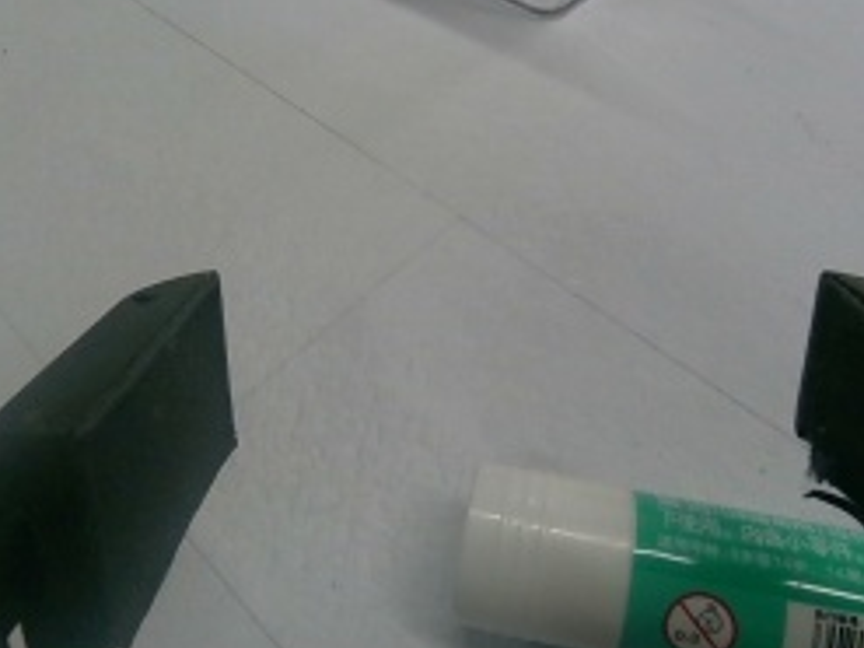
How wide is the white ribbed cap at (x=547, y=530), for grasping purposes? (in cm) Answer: Around 2.6 centimeters
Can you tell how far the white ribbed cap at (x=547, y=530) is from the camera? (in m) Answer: Around 0.120 meters
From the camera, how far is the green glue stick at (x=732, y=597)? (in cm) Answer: Around 11.3 centimeters
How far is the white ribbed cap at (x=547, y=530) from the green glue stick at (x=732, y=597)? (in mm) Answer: Around 29 millimeters
